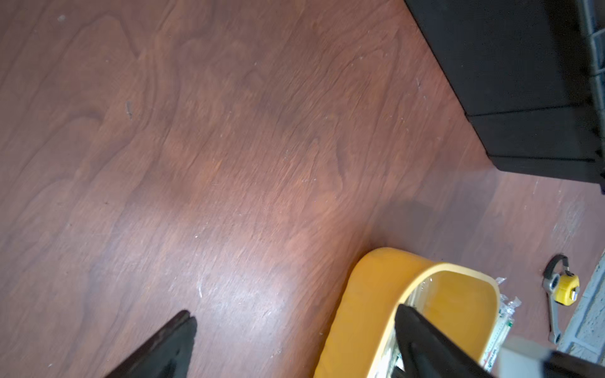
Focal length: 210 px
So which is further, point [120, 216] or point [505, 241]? point [505, 241]
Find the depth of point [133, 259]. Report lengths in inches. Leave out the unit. 5.4
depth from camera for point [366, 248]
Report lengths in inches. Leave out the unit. 8.4
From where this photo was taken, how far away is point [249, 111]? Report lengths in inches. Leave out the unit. 5.8
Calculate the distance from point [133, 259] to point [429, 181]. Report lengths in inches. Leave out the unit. 10.8
